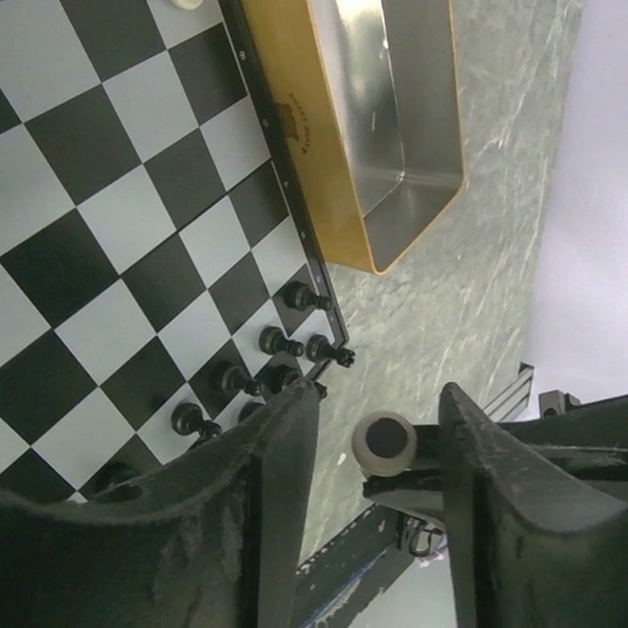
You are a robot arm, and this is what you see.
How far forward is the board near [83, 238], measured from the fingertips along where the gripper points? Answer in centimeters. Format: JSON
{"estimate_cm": 7.0}
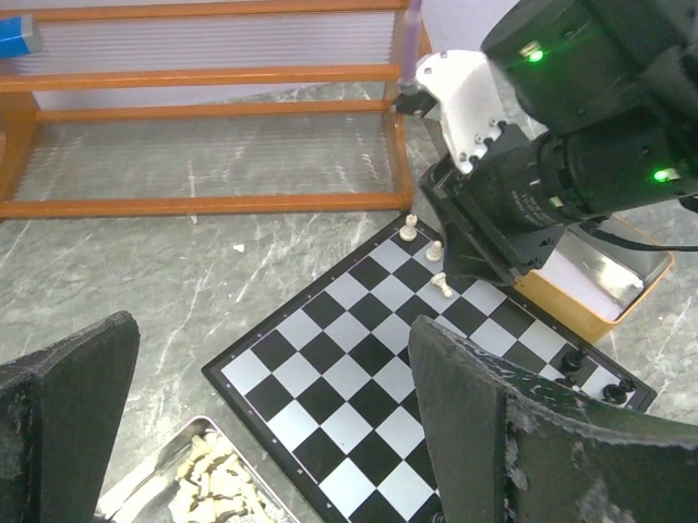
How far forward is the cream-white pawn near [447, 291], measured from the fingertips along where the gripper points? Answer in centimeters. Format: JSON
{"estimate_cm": 19.1}
